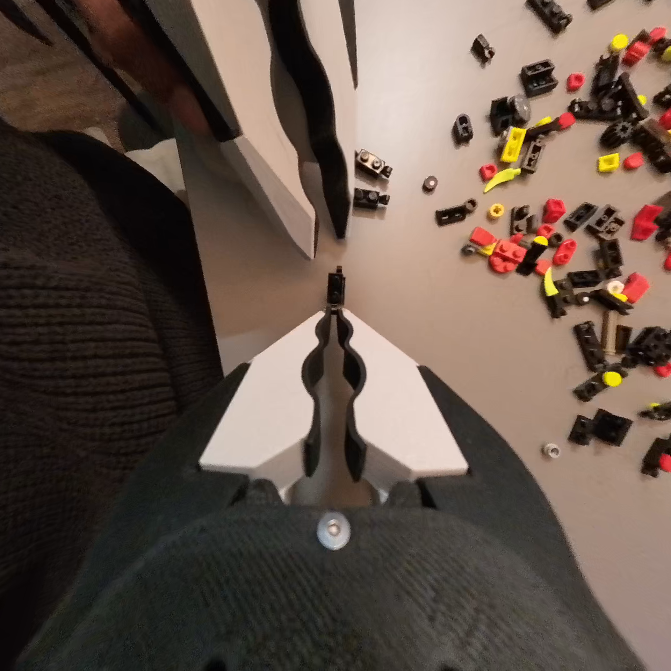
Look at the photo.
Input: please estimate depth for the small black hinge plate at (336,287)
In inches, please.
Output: 6.0 in.
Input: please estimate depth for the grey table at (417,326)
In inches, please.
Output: 6.6 in.
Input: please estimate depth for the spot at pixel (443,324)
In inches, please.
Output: 6.6 in.
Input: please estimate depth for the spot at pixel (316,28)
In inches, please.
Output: 4.3 in.
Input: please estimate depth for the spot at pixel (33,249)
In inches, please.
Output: 3.8 in.
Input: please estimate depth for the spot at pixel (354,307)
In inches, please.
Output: 6.6 in.
